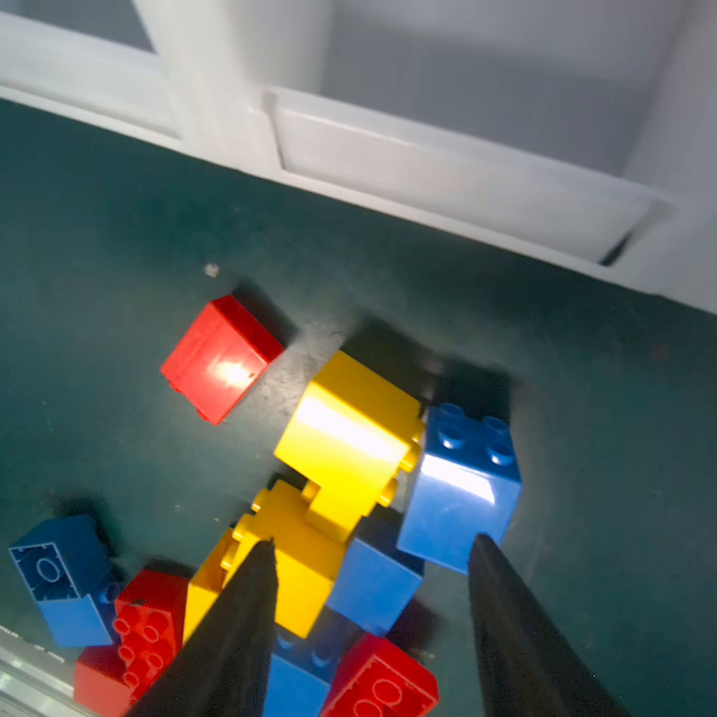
Seen from the camera, in which direction would pushing the upright blue brick near (462, 490) sideways never bring it nearer to the yellow brick near (350, 435): left or right?
Options: left | right
Answer:
right
Poking the yellow brick near (350, 435) so it drifts away from the upright blue brick near (462, 490): left or right side, as the camera sees it?
Options: right | left
Answer:
right
